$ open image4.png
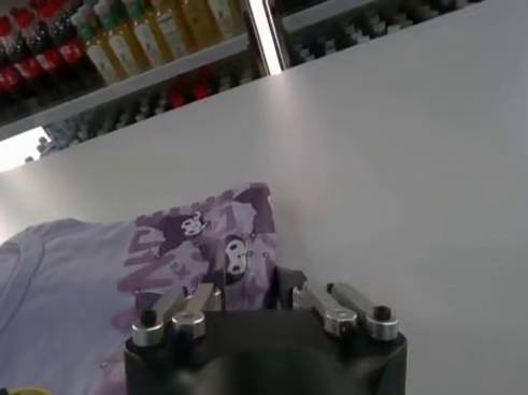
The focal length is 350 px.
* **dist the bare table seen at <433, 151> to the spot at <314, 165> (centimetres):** 9.4
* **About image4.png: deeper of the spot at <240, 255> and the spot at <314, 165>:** spot at <314, 165>
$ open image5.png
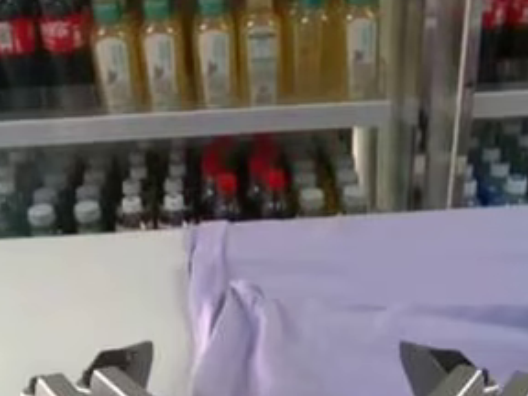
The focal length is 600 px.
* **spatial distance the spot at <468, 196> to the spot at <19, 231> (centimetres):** 73.8
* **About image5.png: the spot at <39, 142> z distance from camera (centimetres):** 89.7
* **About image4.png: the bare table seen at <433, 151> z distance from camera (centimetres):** 28.0
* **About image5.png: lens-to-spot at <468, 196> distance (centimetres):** 99.7
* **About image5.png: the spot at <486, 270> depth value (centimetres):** 35.0
